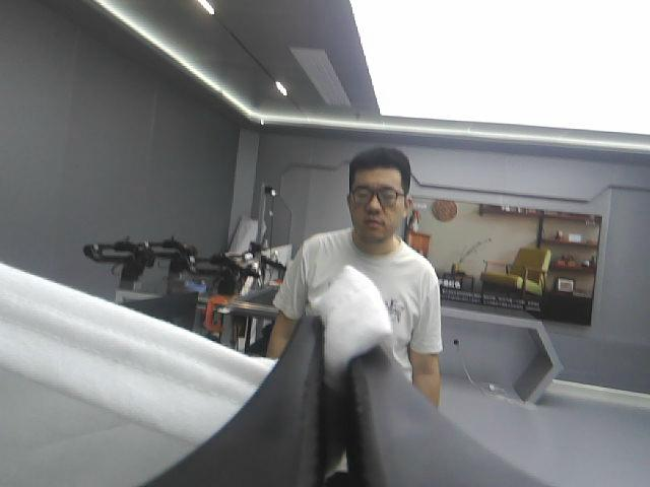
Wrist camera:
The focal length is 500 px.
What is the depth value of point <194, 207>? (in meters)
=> 3.551 meters
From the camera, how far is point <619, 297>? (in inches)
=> 130.1 inches
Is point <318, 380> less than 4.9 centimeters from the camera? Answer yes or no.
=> No
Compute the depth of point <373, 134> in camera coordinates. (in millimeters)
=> 3593 millimeters
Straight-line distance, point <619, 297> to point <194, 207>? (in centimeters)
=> 291.2 centimeters
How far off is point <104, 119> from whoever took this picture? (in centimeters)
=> 273.7 centimeters
